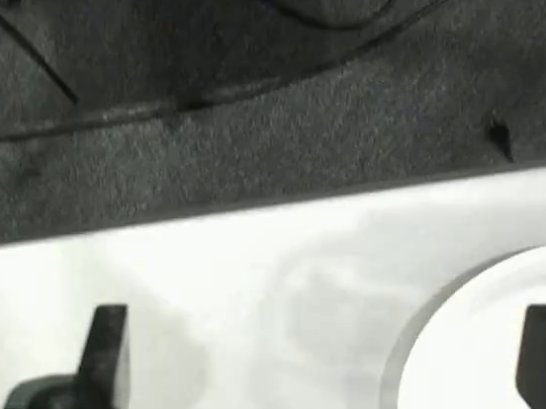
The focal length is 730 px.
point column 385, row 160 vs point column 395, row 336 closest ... point column 395, row 336
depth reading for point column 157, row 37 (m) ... 1.105
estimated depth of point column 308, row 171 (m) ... 1.168
